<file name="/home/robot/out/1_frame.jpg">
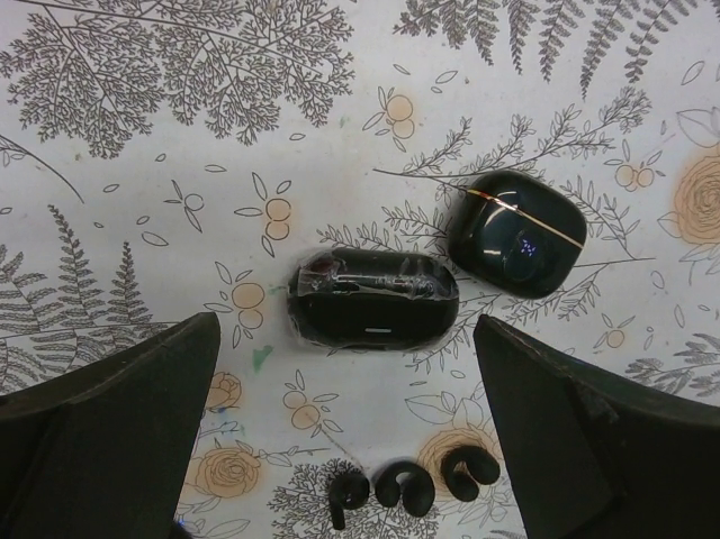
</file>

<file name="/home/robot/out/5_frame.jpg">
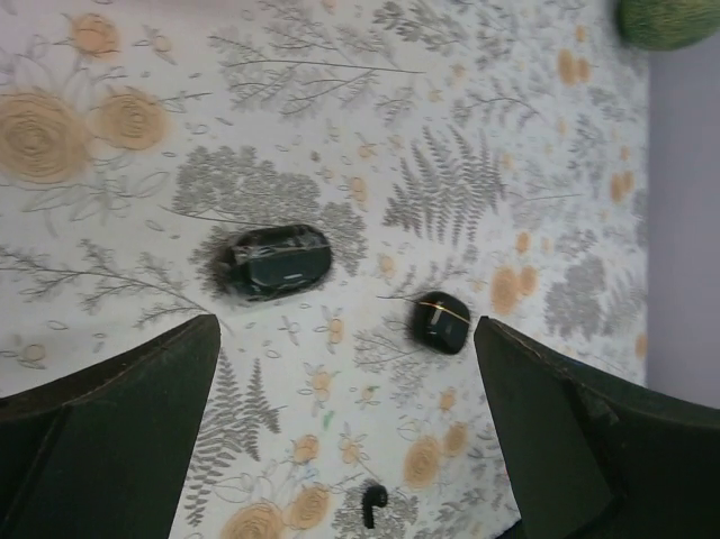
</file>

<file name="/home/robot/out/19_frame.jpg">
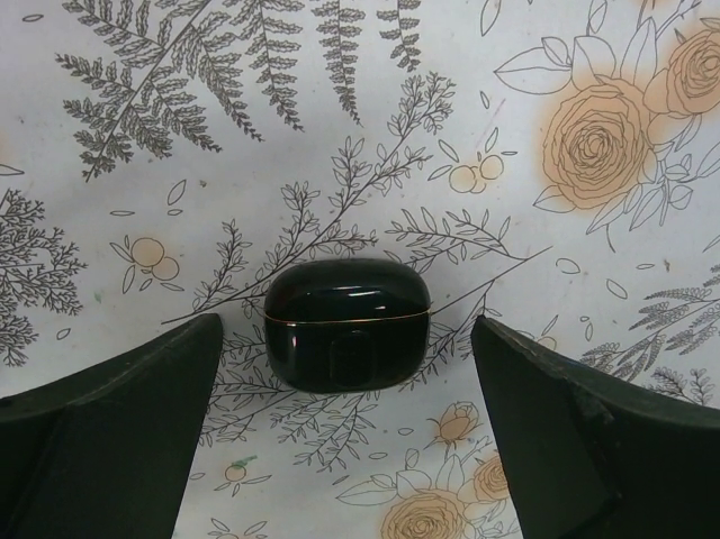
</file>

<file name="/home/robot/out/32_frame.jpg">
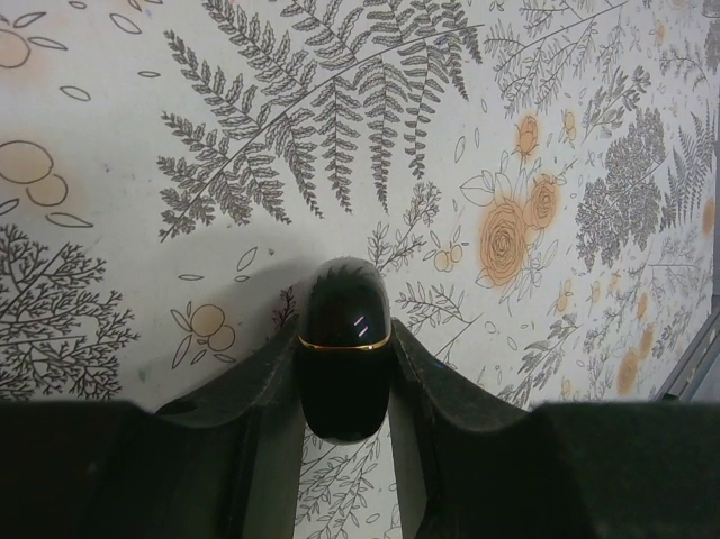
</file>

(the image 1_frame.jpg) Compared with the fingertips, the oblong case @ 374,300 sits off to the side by 10 millimetres to the right.
